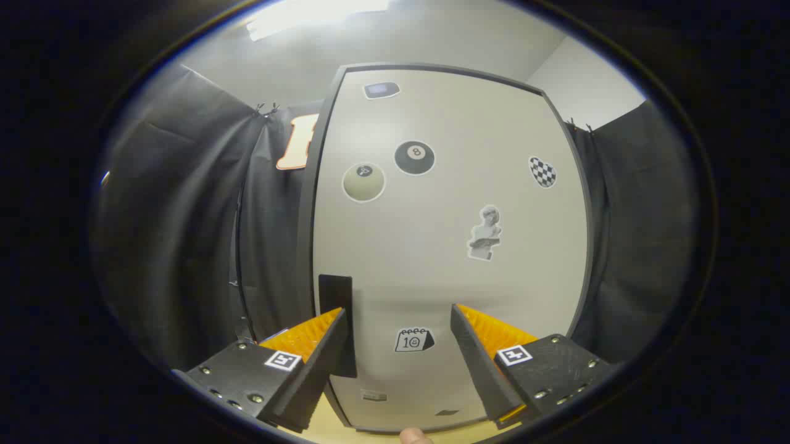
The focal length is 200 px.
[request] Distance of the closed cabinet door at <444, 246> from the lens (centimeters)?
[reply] Around 17.2 centimeters.
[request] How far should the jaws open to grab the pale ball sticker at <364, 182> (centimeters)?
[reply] Around 3.8 centimeters.
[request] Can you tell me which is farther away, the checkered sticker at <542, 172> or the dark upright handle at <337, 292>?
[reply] The checkered sticker.
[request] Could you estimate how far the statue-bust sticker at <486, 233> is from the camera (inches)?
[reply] Around 6.9 inches.
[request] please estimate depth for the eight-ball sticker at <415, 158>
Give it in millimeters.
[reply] Around 180 millimeters.
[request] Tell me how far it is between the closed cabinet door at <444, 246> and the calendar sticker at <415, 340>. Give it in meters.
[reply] Around 0.103 meters.
